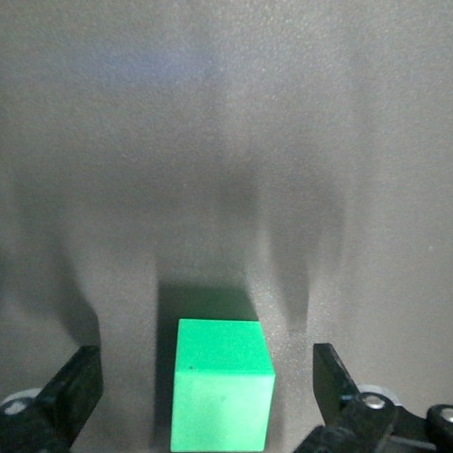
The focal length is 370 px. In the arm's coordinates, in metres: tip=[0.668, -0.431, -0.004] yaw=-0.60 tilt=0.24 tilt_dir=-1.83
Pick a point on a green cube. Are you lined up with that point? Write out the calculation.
Green cube: at (225, 373)
Where the gripper would land: (208, 368)
Gap right in the image ≈ 0.005 m
Gap up in the image ≈ 0.024 m
Image right, in the arm's axes = (cos(yaw), sin(yaw)) = (cos(-0.60), sin(-0.60)) = (0.825, -0.565)
Image up, in the arm's axes = (-sin(yaw), cos(yaw)) = (0.565, 0.825)
Move = gap right × image right + gap up × image up = 0.005 × (0.825, -0.565) + 0.024 × (0.565, 0.825) = (0.018, 0.017) m
New position = tip + move = (0.668, -0.431) + (0.018, 0.017) = (0.686, -0.414) m
Distance to move = √(0.018² + 0.017²) = 0.025 m
Lined up (within 0.02 m)? 0.025 ≥ 0.02, so no
